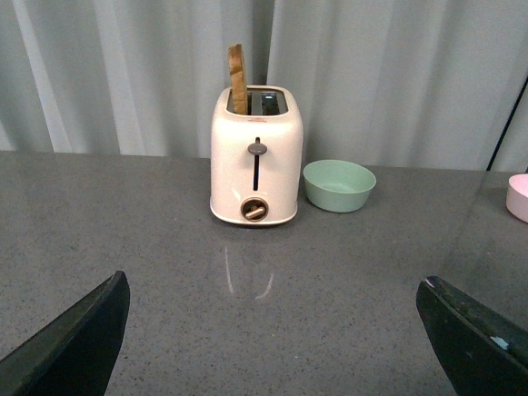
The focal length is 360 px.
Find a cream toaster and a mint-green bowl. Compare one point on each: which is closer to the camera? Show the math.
Cream toaster: pixel (257, 146), depth ≈ 45.7 cm
Mint-green bowl: pixel (348, 180), depth ≈ 65.6 cm
Compare the depths: 45.7 < 65.6
Closer: cream toaster
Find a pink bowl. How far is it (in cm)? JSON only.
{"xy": [517, 195], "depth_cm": 58.5}
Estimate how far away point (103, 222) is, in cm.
56.1
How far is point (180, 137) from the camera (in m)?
0.769
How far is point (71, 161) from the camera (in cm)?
76.6
